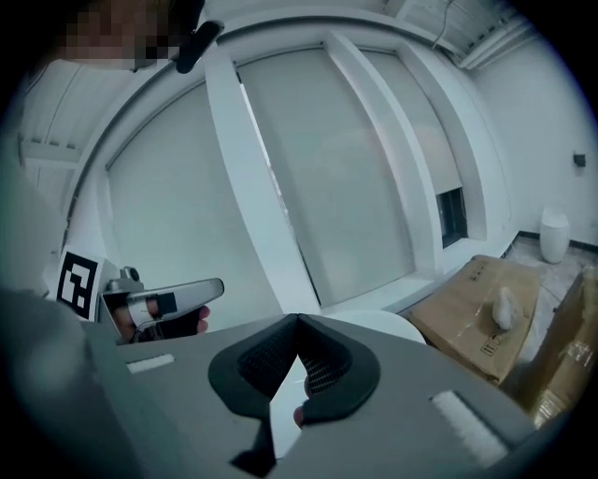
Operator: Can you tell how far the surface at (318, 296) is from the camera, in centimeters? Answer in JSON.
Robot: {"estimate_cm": 97.4}
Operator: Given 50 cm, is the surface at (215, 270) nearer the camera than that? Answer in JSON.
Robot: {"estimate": false}
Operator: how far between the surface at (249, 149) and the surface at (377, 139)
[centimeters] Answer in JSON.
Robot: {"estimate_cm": 88.7}
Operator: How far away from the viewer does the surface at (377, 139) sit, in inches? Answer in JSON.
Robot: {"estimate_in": 32.5}
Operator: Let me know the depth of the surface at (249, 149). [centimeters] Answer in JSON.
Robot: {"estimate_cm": 65.8}
